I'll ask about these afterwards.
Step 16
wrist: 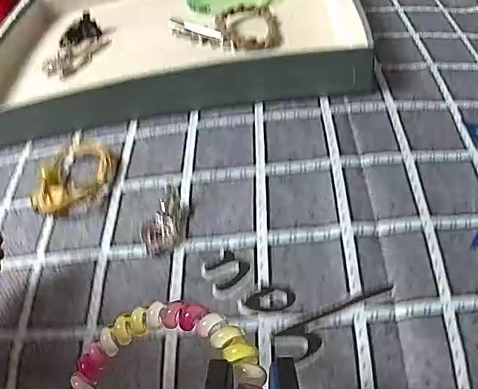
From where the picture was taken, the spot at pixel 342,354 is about 168mm away.
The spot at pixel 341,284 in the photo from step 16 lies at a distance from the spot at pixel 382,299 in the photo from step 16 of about 19mm.
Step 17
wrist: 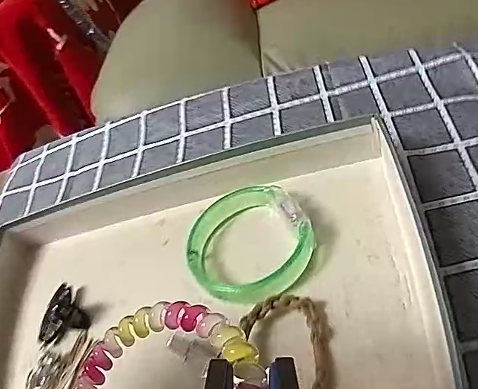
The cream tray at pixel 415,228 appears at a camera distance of 205mm.
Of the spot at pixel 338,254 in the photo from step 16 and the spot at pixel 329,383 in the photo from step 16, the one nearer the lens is the spot at pixel 329,383 in the photo from step 16.
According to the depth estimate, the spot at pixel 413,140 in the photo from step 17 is 280mm from the camera.
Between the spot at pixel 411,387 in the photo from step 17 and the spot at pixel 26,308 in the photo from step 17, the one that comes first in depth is the spot at pixel 411,387 in the photo from step 17.
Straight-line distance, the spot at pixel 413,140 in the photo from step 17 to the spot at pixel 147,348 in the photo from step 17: 210mm.
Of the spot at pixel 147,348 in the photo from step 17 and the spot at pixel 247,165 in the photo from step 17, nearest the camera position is the spot at pixel 147,348 in the photo from step 17.
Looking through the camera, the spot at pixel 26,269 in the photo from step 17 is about 330mm away.
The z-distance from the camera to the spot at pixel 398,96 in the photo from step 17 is 313mm.
